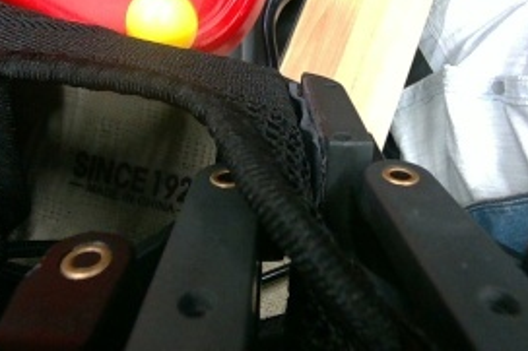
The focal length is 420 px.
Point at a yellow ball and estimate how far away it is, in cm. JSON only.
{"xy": [162, 14], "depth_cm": 17.2}
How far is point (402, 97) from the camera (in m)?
0.574
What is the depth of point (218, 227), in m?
0.069
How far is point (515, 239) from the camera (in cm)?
45.1
